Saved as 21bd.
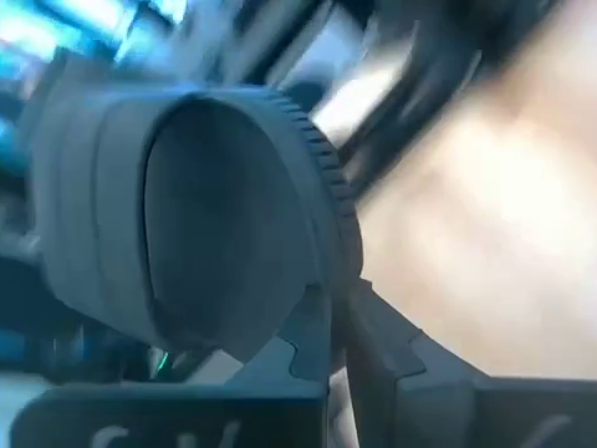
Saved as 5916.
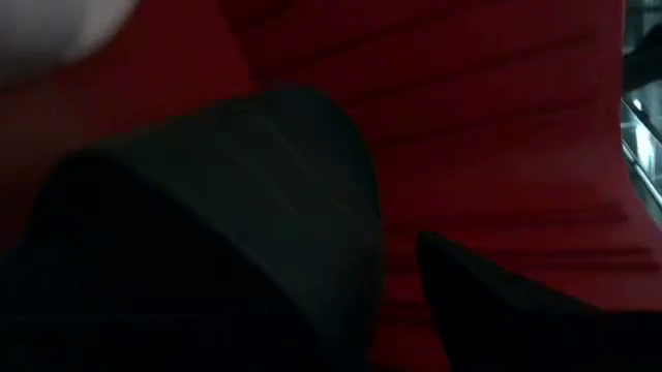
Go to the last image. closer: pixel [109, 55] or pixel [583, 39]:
pixel [109, 55]
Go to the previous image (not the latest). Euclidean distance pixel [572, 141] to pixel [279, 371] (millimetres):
329
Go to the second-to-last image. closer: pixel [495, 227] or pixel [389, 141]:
pixel [495, 227]
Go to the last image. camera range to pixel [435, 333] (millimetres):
135
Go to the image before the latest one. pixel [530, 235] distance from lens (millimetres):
299
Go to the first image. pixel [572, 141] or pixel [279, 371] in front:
pixel [279, 371]
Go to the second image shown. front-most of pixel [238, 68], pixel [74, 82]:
pixel [74, 82]
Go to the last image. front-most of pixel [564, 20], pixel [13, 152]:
pixel [13, 152]
